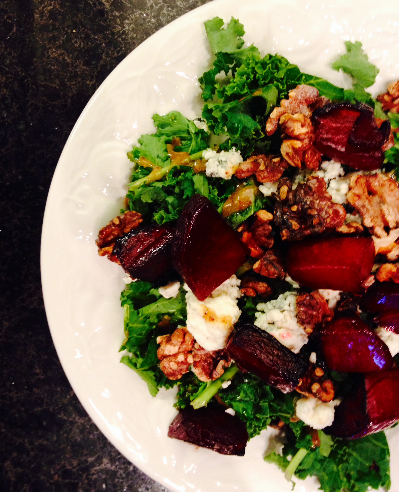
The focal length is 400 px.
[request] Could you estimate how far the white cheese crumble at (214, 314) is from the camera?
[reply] 18.1 centimetres or so.
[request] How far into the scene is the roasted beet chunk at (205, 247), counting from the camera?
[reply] Roughly 17.4 centimetres.
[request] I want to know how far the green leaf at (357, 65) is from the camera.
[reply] I'd estimate 19.0 centimetres.
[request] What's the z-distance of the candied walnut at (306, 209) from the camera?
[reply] It's roughly 17.4 centimetres from the lens.
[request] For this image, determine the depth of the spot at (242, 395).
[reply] About 19.6 centimetres from the camera.
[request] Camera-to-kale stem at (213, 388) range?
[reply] Maybe 19.8 centimetres.
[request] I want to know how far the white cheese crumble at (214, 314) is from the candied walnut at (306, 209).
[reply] Somewhere around 6.3 centimetres.
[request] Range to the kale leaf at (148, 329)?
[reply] 19.8 centimetres, roughly.
